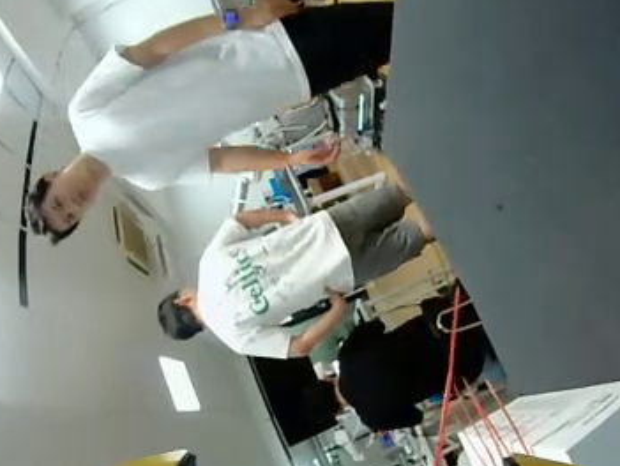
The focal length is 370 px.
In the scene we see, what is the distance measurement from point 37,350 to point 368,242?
2.01m

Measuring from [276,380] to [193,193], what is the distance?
3744mm

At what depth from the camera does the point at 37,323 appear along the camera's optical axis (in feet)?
6.04

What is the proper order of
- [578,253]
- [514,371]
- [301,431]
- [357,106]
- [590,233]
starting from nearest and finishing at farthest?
[590,233] → [578,253] → [514,371] → [301,431] → [357,106]

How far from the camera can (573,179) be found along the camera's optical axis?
240 millimetres

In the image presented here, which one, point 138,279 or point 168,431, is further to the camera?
point 138,279

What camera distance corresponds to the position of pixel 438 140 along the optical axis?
17.51 inches

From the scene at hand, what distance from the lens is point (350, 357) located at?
1.38 m

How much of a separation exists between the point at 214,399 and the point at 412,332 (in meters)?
3.64

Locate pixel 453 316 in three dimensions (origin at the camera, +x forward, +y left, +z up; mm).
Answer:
(1318, -544, -310)

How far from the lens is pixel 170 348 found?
12.131ft

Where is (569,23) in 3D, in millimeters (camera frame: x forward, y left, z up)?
(181, -168, 156)

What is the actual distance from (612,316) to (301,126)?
2.67m

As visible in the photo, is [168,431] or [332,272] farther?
[168,431]

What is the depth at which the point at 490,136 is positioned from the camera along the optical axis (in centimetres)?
33.5

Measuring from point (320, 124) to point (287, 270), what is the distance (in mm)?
1663

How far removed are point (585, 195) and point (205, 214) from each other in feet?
16.99

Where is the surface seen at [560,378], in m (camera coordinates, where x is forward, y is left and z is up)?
(0.321, -0.278, -0.152)

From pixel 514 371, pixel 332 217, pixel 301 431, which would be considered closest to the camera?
pixel 514 371

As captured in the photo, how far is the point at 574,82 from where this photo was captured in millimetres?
201

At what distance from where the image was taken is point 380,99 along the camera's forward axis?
2.44 m

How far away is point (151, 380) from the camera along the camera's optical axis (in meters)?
2.97

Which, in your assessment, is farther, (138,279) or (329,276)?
(138,279)
